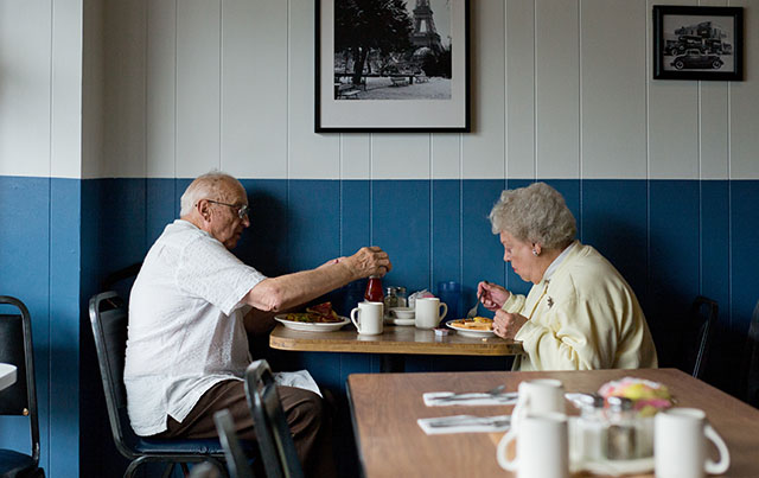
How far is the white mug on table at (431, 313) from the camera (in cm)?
280.9
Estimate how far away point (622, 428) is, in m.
1.251
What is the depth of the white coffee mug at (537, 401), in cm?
139.7
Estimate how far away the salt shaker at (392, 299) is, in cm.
302.5
